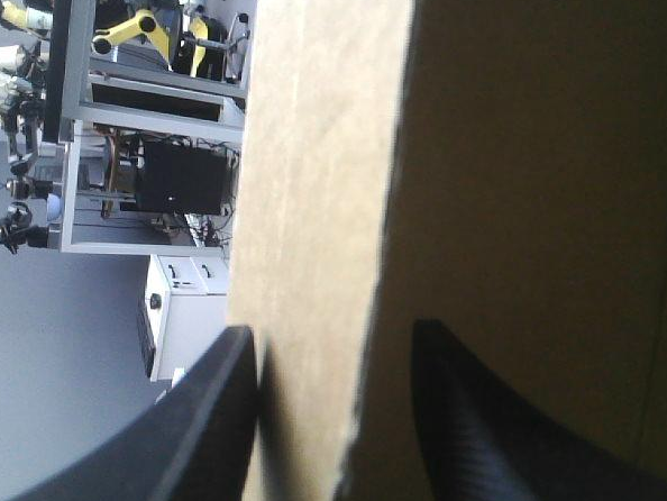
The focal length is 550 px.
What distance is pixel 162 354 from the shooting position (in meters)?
2.400

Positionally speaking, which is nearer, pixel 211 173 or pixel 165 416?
pixel 165 416

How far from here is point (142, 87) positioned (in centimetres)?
259.6

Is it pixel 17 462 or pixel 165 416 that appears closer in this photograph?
pixel 165 416

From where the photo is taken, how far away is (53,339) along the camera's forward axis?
2.625 m

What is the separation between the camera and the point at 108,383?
252.2 centimetres

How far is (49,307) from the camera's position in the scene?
279.0 cm

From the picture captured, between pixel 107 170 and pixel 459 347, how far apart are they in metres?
2.862

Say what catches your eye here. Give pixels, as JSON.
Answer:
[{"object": "board", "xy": [312, 199]}]

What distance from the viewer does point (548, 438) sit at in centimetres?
7.5

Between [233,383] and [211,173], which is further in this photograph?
[211,173]

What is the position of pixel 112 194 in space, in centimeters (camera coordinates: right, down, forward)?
(-108.4, -27.5, 272.2)

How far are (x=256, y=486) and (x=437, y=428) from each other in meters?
0.045

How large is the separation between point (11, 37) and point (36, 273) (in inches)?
54.34

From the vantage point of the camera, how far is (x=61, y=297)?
2.878 meters

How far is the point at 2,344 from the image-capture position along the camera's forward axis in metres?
2.505

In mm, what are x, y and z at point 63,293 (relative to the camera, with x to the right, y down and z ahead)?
(-1392, 221, 2897)

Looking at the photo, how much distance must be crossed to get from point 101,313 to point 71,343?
9.80 inches
